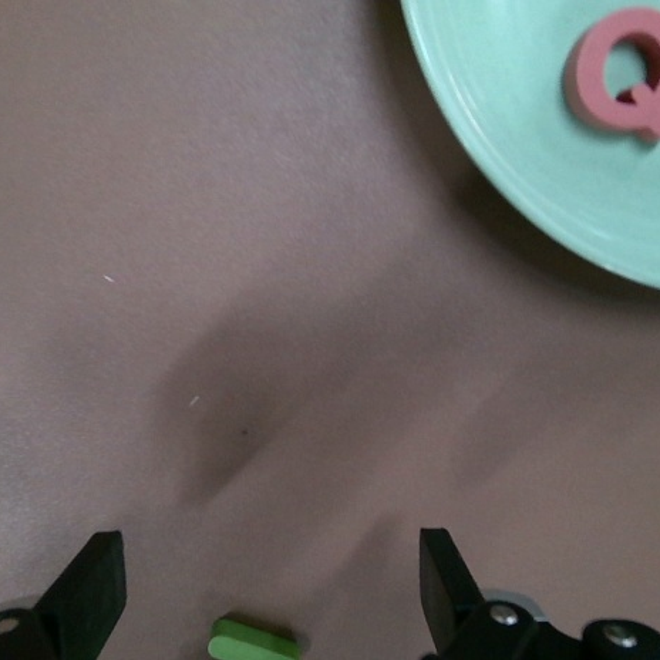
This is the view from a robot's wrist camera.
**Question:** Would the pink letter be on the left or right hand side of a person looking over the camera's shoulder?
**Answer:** right

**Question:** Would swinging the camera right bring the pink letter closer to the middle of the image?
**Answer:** yes

